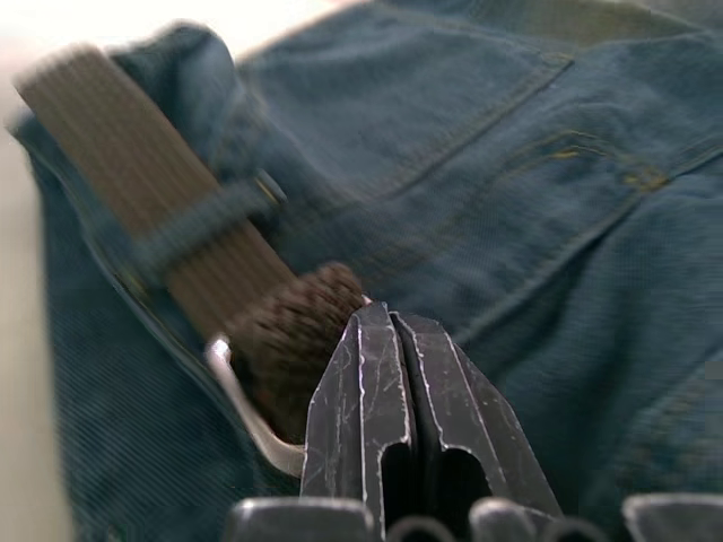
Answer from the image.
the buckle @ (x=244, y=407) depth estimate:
9.0cm
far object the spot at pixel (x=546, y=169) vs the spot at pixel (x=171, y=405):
The spot at pixel (x=546, y=169)
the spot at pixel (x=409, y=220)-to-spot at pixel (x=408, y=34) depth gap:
7.7cm
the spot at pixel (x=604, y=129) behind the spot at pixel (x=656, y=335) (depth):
5.4cm
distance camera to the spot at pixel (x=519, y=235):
12.8cm
